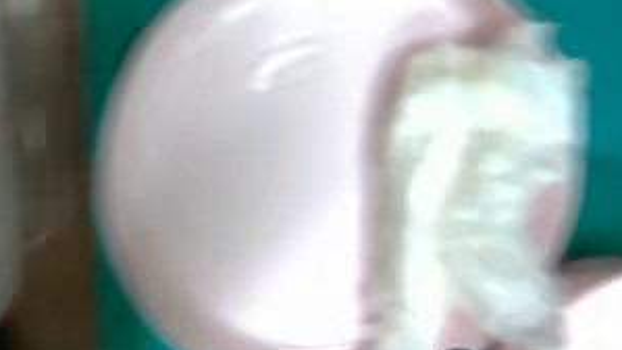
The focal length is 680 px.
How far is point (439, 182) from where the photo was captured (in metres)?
0.26

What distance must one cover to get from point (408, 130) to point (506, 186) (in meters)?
0.04

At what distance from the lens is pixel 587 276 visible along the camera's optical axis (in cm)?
28.3

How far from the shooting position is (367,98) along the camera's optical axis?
0.914 ft

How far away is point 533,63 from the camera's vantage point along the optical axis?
26.1cm

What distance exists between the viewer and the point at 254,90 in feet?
0.88

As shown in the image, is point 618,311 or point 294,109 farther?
point 618,311

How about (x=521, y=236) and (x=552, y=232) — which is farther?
(x=552, y=232)

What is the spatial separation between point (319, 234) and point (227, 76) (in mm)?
77

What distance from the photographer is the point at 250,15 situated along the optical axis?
0.26 m

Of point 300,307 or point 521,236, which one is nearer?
point 521,236

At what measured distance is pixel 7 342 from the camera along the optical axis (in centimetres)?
27.8

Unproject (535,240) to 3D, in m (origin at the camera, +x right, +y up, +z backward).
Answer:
(0.087, -0.025, -0.283)

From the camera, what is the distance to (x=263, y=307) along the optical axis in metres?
0.29

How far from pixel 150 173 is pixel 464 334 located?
0.14 m

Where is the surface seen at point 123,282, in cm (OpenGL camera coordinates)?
(-7.4, -4.2, -26.0)

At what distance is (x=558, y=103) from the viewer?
0.866 feet

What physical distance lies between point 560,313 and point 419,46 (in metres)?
0.11

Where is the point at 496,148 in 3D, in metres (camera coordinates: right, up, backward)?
(0.067, 0.010, -0.261)

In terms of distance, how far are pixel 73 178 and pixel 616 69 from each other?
0.757 ft

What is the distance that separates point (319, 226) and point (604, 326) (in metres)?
0.13

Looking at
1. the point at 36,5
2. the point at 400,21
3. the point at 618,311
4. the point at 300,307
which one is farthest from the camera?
the point at 618,311

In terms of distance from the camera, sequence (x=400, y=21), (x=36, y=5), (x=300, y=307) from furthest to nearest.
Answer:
(x=300, y=307)
(x=400, y=21)
(x=36, y=5)
